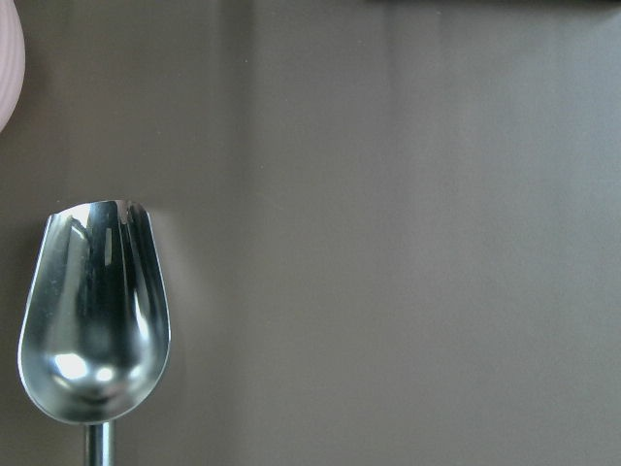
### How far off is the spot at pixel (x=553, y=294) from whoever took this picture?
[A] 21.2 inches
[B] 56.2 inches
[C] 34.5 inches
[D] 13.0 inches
[D]

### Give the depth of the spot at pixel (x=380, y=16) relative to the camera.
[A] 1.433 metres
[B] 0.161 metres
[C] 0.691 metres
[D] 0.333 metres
[D]

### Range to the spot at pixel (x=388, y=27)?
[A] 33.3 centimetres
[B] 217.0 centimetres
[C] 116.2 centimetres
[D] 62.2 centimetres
[A]

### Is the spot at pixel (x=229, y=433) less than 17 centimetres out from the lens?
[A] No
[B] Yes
[A]

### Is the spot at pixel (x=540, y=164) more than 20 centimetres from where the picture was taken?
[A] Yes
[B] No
[A]

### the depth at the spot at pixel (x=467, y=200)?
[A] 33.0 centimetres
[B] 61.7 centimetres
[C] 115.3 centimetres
[A]

